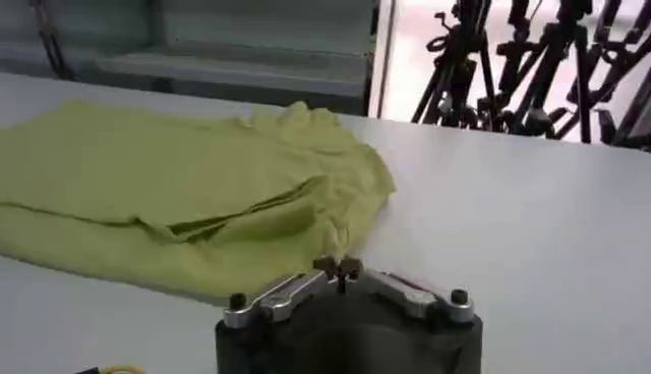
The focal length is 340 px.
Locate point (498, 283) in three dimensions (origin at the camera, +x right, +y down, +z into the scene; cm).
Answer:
(12.9, 6.8, 25.4)

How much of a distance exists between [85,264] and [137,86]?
1.31m

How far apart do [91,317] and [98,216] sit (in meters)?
0.12

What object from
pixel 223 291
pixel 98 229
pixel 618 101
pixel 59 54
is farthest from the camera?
pixel 618 101

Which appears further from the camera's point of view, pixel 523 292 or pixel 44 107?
pixel 44 107

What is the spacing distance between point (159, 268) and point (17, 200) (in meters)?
0.18

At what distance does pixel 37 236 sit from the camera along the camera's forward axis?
0.901 feet

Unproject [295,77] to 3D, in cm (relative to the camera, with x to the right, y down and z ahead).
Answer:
(-10.0, -34.2, 99.4)

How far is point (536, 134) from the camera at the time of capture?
105.5cm

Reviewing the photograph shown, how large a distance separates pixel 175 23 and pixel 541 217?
148.8 cm

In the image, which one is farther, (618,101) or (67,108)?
(618,101)

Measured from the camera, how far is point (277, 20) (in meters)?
1.25

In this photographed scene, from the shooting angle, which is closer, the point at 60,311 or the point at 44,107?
the point at 60,311

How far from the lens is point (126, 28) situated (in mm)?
1217

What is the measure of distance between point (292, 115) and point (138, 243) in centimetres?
30.3

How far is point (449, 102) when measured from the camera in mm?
972

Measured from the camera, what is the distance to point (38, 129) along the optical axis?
450 millimetres

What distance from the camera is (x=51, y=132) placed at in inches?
17.45

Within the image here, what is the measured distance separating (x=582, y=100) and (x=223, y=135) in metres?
1.07

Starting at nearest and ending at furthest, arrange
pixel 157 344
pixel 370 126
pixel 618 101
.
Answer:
pixel 157 344
pixel 370 126
pixel 618 101

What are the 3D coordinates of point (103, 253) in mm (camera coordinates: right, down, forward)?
(-177, 47, 261)

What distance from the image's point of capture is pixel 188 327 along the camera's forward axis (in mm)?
209

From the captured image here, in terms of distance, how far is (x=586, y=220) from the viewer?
330 mm
